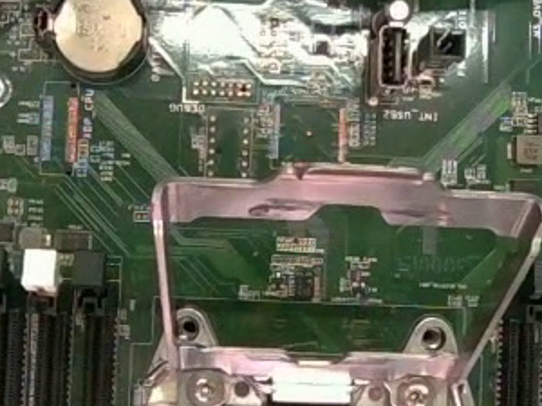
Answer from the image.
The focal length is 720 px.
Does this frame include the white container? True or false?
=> false
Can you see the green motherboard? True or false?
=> true
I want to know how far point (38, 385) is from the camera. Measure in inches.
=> 6 in
